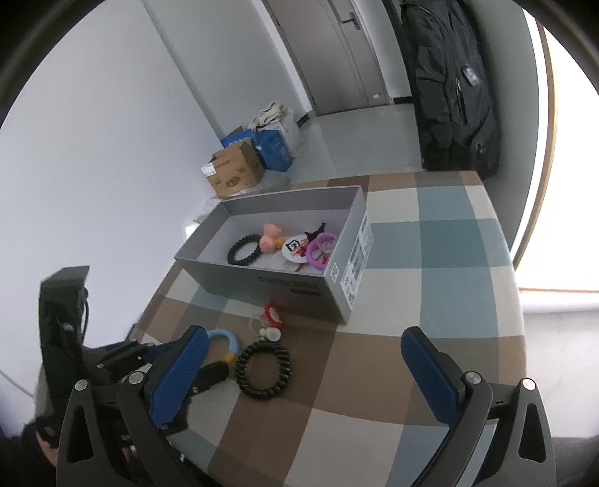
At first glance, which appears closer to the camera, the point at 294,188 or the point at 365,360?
the point at 365,360

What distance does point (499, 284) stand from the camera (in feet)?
0.45

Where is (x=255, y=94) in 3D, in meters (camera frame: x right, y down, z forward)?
(-0.404, -1.342, 1.488)

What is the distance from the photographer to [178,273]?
317mm

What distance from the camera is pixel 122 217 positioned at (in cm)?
78.2

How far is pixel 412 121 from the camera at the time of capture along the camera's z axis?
1426 millimetres

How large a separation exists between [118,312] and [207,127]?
44.11 inches

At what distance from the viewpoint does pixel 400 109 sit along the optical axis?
5.585 feet

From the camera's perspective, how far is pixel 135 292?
0.85 metres

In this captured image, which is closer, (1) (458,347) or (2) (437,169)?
(1) (458,347)

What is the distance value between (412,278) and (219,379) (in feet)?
0.59

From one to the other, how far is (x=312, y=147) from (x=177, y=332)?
1668 mm

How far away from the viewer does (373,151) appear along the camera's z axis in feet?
4.11

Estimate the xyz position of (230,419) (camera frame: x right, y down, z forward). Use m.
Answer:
(-0.061, 0.128, 0.148)

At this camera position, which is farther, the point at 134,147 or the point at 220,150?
the point at 220,150

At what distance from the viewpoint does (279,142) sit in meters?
1.33

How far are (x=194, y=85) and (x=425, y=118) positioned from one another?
1381 millimetres
